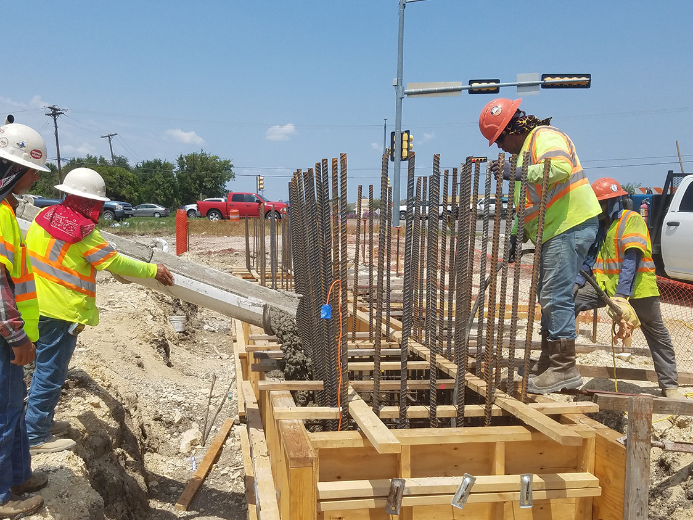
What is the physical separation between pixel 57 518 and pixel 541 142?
11.4ft

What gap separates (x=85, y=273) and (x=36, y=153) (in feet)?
2.87

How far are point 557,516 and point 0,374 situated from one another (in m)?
2.76

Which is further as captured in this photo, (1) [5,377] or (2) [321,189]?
(2) [321,189]

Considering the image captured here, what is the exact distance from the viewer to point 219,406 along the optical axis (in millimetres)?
6363

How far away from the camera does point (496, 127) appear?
150 inches

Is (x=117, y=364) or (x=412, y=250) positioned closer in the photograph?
(x=412, y=250)

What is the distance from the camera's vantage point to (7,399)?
2.75m

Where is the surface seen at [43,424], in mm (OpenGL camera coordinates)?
(-1904, -1030, -3571)

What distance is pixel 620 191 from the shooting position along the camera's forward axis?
4.71m

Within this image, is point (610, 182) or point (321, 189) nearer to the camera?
point (321, 189)

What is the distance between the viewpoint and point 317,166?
3348 millimetres

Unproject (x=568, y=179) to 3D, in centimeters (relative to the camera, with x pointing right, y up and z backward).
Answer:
(139, 50, -365)

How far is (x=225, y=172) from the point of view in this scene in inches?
2233

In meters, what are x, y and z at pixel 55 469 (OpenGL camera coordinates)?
(-1.75, -1.26, -3.41)

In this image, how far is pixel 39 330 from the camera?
11.1ft

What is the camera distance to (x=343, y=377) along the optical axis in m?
2.94

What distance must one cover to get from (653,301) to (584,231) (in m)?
1.25

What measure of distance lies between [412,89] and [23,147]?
40.2 ft

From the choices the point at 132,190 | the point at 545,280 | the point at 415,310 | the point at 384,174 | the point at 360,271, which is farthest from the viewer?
the point at 132,190

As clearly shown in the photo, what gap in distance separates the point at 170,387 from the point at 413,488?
4.84 meters

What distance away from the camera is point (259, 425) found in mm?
3931

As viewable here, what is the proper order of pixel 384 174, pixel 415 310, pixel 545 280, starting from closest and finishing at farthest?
pixel 384 174 → pixel 545 280 → pixel 415 310
